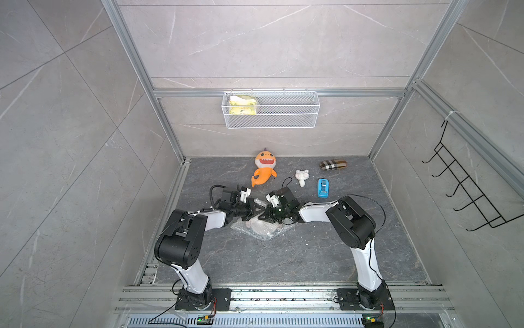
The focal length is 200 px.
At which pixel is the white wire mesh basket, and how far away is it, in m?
(241, 110), 0.882 m
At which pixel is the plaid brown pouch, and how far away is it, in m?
(332, 164), 1.144 m
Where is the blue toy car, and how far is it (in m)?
(324, 187), 1.045 m
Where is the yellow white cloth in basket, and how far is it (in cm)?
(240, 105), 88.8 cm
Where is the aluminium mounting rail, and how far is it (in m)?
(129, 299), 0.766 m
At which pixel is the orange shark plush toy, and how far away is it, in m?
(265, 160), 1.100 m
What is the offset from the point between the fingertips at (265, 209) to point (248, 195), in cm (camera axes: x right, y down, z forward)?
-7.9, -6.4, -0.3
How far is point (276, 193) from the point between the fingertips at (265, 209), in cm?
11.7
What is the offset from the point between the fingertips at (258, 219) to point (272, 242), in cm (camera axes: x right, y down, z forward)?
6.6, 9.3, -5.6
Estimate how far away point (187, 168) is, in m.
1.208
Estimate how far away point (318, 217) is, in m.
0.671
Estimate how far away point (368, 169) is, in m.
1.178
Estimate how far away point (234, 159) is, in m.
1.232
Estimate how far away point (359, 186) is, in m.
1.093
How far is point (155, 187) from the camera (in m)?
1.006
